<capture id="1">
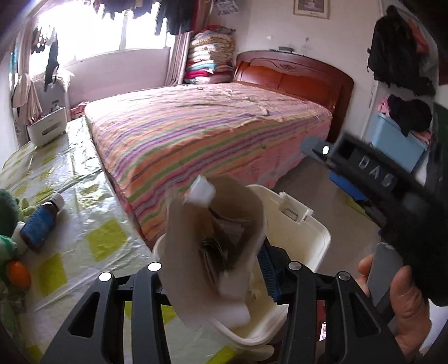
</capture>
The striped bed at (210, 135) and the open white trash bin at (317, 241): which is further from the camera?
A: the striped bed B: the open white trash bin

A: the striped bed

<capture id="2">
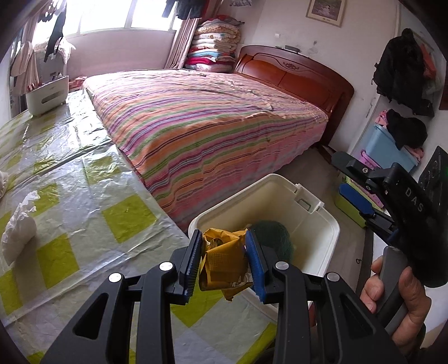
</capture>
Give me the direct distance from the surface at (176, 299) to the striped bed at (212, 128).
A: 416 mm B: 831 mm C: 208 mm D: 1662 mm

A: 416 mm

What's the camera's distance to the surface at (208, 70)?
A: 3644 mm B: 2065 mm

B: 2065 mm

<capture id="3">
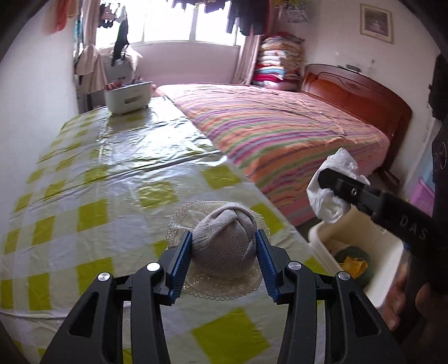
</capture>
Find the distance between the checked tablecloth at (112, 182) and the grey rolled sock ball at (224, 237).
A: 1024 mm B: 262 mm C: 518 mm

B: 262 mm

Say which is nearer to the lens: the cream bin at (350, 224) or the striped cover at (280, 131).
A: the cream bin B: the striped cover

A: the cream bin

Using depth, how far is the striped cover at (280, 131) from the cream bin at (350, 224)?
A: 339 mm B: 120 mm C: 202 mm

A: 339 mm

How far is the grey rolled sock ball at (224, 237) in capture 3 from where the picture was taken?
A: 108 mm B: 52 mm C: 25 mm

A: 108 mm

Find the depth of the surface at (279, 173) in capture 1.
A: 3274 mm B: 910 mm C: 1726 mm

B: 910 mm

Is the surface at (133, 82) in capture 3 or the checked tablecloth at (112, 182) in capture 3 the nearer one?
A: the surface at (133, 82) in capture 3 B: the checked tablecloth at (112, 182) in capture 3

B: the checked tablecloth at (112, 182) in capture 3

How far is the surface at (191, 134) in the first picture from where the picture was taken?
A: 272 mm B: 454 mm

B: 454 mm

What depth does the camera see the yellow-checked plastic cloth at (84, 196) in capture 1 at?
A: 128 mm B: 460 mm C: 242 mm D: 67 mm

C: 242 mm

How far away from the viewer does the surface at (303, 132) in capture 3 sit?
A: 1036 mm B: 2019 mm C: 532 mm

C: 532 mm

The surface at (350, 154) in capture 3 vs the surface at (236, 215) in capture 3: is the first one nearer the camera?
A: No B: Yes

A: No

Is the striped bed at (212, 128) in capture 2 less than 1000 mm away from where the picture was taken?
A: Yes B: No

A: Yes

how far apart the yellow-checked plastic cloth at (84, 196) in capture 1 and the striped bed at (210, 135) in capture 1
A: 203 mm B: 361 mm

B: 361 mm

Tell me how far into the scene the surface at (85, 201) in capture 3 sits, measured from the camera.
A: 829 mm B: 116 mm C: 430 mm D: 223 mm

D: 223 mm

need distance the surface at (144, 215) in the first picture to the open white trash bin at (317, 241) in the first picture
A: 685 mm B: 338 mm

B: 338 mm

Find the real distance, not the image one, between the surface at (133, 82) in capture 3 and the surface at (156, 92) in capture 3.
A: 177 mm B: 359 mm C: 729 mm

C: 729 mm

